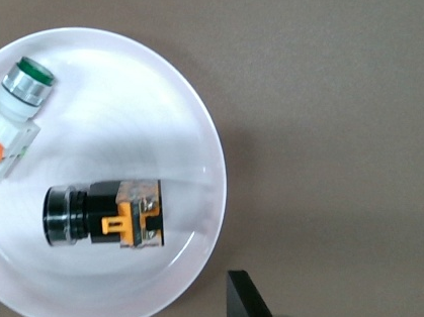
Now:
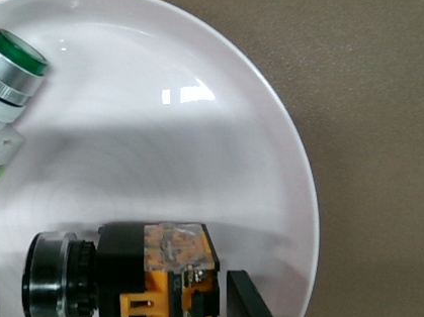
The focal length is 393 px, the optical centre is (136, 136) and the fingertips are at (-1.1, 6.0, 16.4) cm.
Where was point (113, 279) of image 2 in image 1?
[97, 208]
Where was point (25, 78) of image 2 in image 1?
[40, 87]
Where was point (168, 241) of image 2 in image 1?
[134, 189]
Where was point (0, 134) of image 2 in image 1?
[24, 125]
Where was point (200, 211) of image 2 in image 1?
[157, 172]
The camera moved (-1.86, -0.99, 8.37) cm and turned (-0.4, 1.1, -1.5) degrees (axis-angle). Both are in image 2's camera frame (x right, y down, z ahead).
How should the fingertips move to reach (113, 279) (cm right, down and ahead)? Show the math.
Same point in image 1: (97, 208)
Lens distortion: small
Without the rotation = (97, 208) rotated by (0.4, -1.1, 1.5) degrees = (88, 204)
Disparity in y = 204 - 279 = -75 px
Pixels from centre = 204 - 136 = 68 px
Depth = (focal length * move down - pixels from centre * move ahead) / disparity = (393 * (-0.99) - 68 * 8.37) / (-75) = (-389.07 - 569.16) / (-75) = -958.23 / (-75) = 12.8 cm
Right of the camera = (x - centre x) * depth / focal length = (113 - 136) * 12.8 / 393 = -0.7 cm
Down from the camera = (y - centre y) * depth / focal length = (279 - 136) * 12.8 / 393 = 4.7 cm
From the fingertips = (right, down, depth) - fingertips = (-0.7, 4.7, 12.8) - (-1.1, 6.0, 16.4) = (0.4, -1.3, -3.6) cm
Is that point where the fingertips would close? maybe
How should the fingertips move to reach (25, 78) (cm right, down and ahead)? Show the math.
Same point in image 1: (40, 87)
Lens distortion: small
Without the rotation = (40, 87) rotated by (0.4, -1.1, 1.5) degrees = (33, 81)
Disparity in x = 33 - 25 = 8 px, too small to triangulate
Estimated depth ≈ 15.1 cm
Right of the camera = (x - centre x) * depth / focal length = (25 - 136) * 15.1 / 393 = -4.3 cm
Down from the camera = (y - centre y) * depth / focal length = (78 - 136) * 15.1 / 393 = -2.2 cm
From the fingertips = (right, down, depth) - fingertips = (-4.3, -2.2, 15.1) - (-1.1, 6.0, 16.4) = (-3.2, -8.2, -1.3) cm
Is that point where the fingertips would close? no
